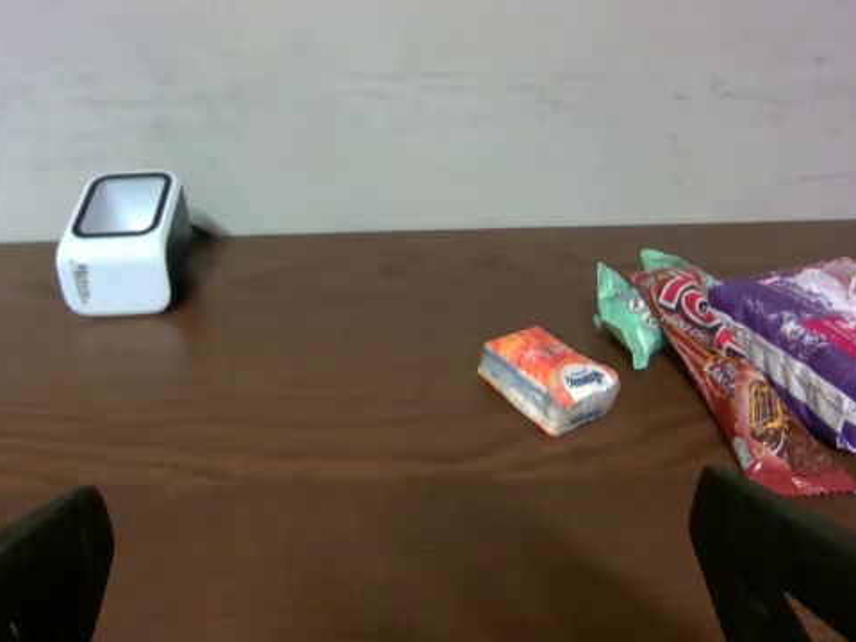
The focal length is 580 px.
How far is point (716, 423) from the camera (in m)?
0.352
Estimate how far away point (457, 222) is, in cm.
61.6
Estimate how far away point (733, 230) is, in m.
0.599
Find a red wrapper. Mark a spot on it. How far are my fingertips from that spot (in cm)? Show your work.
Where the fingertips would meet: at (385, 531), depth ≈ 9.5 cm
Red wrapper: at (787, 462), depth ≈ 30.8 cm
Ahead = object depth - fingertip depth = 30.8 - 9.5 = 21.3 cm
Right of the fingertips ≈ 21.5 cm
Down from the fingertips ≈ 4.3 cm
Straight-line distance = sqrt(ahead^2 + right^2 + down^2) = sqrt(21.3^2 + 21.5^2 + 4.3^2) = 30.6 cm
